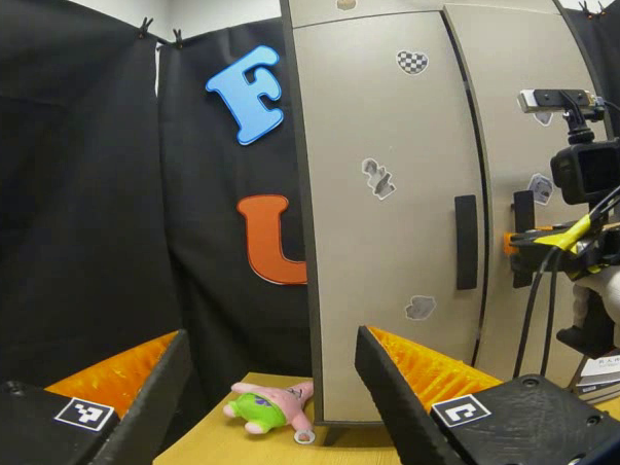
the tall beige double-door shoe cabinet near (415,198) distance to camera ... 43.4 centimetres
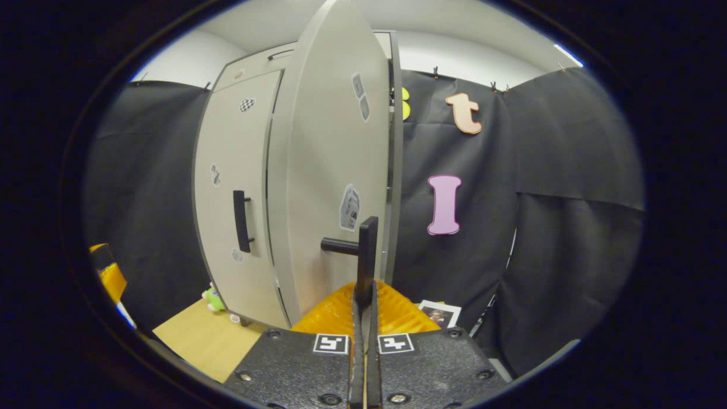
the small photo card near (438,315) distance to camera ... 56.2 centimetres
